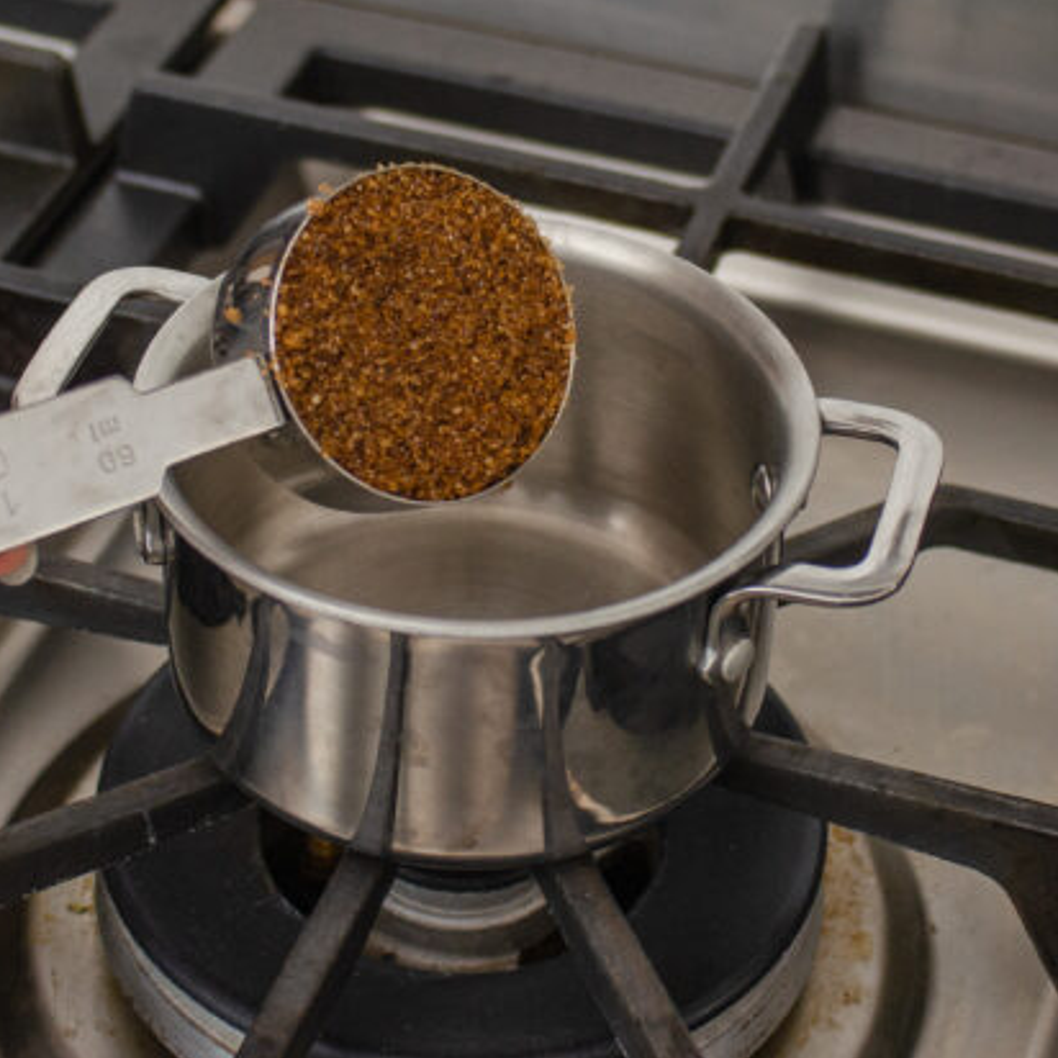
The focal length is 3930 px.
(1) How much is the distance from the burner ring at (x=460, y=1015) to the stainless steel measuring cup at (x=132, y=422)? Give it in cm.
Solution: 12.5
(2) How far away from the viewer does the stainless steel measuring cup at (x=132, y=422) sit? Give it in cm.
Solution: 67.3
